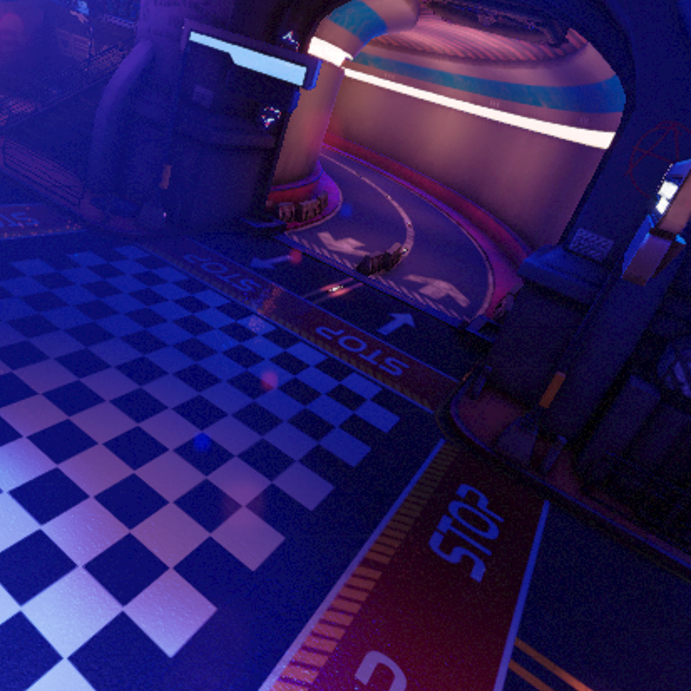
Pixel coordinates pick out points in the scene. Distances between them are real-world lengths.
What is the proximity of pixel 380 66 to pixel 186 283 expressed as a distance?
4813 cm

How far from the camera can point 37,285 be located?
44.1 ft

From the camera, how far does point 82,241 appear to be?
16.7m

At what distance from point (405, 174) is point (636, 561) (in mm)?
46541

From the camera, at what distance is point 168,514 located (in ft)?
28.9

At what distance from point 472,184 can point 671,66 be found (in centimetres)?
3280

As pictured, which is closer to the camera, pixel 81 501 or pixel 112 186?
pixel 81 501

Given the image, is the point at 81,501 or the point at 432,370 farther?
the point at 432,370

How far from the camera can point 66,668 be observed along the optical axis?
636 cm

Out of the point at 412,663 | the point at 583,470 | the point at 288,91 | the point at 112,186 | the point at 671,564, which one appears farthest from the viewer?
the point at 112,186

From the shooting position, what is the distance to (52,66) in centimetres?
3366

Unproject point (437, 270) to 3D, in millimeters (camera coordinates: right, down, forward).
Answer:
(4537, -3955, 27951)

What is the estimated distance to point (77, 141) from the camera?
2375 cm

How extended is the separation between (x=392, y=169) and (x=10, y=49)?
35.5 meters

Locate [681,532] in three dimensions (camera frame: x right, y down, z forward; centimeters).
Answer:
(743, 414, 1334)

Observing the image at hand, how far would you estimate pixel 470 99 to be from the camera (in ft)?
152

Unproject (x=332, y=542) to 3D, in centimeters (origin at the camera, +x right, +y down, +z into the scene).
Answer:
(-30, 340, 963)

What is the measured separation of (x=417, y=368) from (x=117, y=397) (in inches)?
363

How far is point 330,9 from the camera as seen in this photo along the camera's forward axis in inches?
833

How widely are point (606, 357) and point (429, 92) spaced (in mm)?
45402

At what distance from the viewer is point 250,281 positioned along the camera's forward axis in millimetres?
18499

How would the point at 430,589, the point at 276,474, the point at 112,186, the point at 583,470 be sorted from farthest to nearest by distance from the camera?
the point at 112,186
the point at 583,470
the point at 276,474
the point at 430,589

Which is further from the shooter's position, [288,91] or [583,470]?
[288,91]
